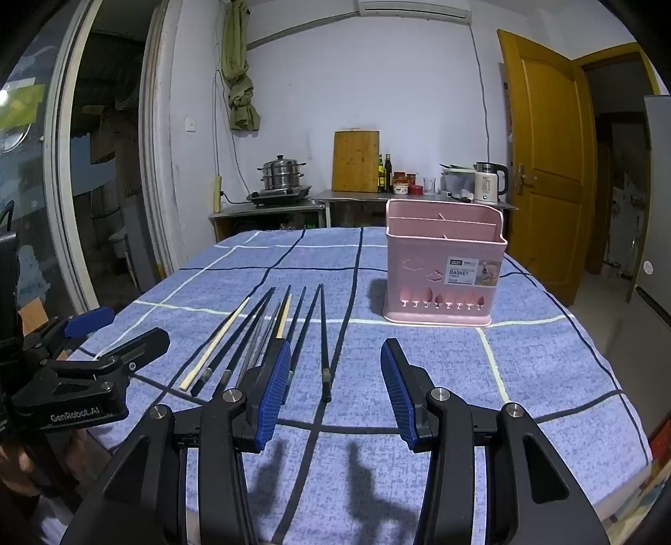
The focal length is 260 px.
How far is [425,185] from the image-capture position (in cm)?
150.7

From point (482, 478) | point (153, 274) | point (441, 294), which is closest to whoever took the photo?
point (482, 478)

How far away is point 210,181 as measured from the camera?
139.2 cm

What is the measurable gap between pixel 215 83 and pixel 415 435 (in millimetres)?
1961

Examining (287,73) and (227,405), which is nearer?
(227,405)

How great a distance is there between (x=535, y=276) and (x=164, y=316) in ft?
6.36

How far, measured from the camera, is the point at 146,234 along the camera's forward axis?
4.950 ft

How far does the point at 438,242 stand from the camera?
10.26 inches

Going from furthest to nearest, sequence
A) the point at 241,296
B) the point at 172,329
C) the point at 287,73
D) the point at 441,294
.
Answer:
the point at 287,73
the point at 241,296
the point at 172,329
the point at 441,294

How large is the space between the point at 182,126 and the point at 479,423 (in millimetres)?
1622

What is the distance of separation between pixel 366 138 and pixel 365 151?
0.10m

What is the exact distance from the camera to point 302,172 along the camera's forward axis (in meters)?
1.73

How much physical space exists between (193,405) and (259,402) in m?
0.18

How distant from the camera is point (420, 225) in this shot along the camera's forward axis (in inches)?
11.96

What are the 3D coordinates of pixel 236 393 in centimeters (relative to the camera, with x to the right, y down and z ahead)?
(-3.2, 3.6, 7.5)

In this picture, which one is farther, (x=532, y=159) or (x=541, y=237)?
(x=541, y=237)

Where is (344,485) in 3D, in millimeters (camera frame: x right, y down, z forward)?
(8, 137, 135)

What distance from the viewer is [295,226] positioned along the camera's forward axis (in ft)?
4.89

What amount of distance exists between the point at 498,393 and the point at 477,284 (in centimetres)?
13.1

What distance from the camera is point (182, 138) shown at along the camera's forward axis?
3.598 ft

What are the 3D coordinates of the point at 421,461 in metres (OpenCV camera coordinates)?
(0.063, 0.127, 0.143)

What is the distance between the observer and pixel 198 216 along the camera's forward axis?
1349 mm

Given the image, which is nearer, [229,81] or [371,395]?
[371,395]
